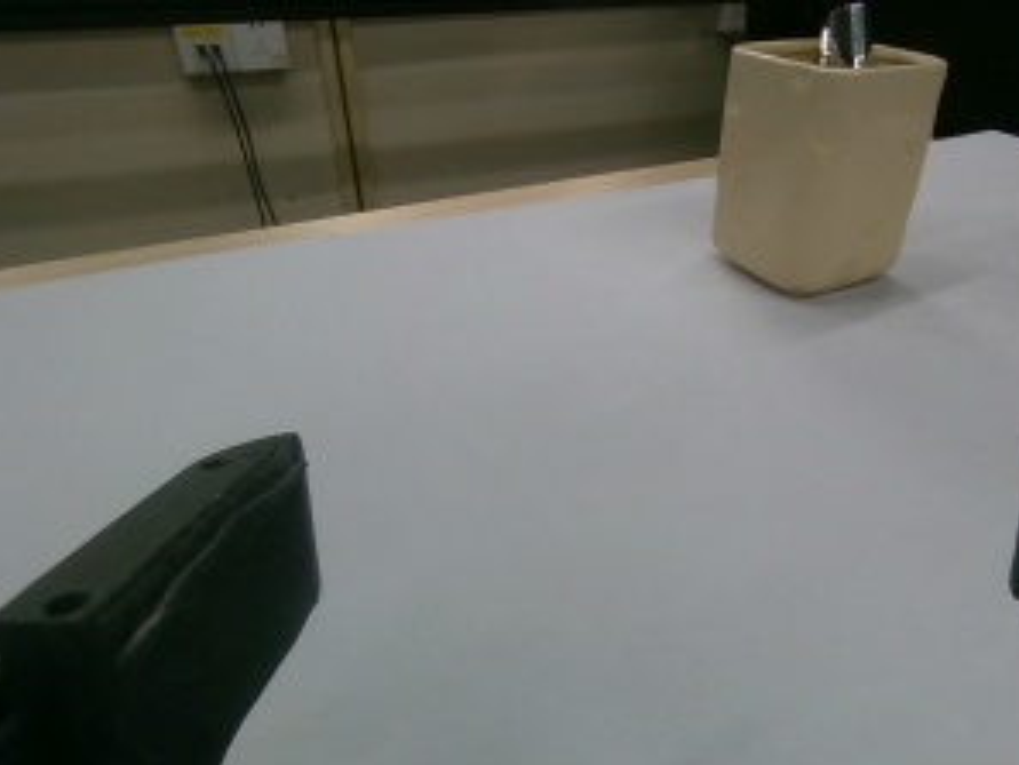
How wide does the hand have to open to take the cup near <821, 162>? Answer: about 9.4cm
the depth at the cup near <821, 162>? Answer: about 33.3cm
